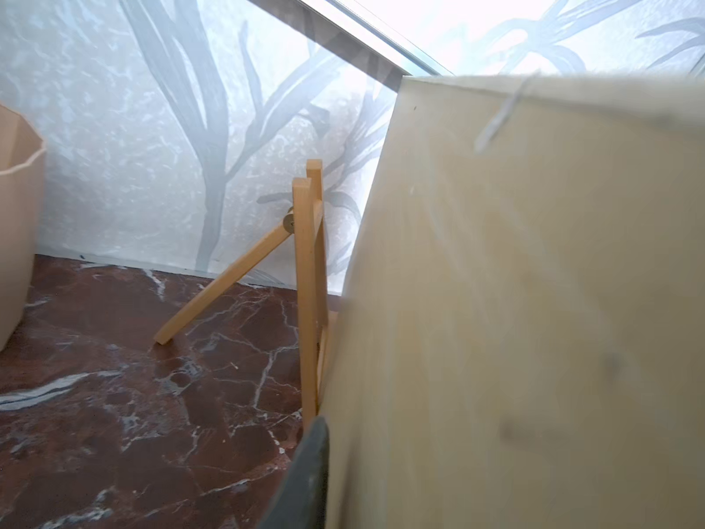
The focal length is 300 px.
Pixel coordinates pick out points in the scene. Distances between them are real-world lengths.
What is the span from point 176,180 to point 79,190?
0.372 ft

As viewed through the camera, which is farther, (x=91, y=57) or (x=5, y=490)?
(x=91, y=57)

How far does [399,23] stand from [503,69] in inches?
8.03

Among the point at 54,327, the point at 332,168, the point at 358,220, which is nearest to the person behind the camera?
the point at 54,327

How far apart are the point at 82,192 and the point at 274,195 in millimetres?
243

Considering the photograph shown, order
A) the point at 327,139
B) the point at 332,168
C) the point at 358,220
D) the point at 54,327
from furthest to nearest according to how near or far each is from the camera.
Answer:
1. the point at 358,220
2. the point at 332,168
3. the point at 327,139
4. the point at 54,327

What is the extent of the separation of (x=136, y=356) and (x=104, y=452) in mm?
95

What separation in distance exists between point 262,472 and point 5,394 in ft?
0.761

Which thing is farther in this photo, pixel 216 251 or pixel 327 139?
pixel 216 251

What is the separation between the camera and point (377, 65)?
420 millimetres

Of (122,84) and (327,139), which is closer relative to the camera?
(122,84)

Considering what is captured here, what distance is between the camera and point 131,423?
0.283 metres

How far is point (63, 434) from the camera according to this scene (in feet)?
0.841

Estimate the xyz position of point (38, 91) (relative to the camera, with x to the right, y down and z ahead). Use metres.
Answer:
(-0.341, -0.176, 0.326)

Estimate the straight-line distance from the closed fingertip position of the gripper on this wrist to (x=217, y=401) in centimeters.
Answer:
29.6

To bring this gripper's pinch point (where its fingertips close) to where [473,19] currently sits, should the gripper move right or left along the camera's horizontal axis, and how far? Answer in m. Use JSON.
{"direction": "right", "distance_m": 0.175}

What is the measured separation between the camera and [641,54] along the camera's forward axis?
0.550 metres

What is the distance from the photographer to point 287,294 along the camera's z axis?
52.3cm

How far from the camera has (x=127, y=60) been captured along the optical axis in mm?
335

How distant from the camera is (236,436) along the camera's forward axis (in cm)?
31.3

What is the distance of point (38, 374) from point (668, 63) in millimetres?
1079

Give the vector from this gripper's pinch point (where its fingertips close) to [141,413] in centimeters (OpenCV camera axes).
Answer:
(-20.7, 8.6, 19.7)

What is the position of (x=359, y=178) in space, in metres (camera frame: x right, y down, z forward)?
(0.012, -0.138, 0.512)

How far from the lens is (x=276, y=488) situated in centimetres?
29.2

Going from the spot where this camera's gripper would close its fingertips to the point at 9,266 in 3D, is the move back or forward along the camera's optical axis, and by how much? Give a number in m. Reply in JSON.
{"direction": "forward", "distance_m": 0.143}

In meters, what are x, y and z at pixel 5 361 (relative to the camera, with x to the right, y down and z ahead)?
(-0.320, 0.084, 0.279)

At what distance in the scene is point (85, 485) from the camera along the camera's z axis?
23.9 centimetres
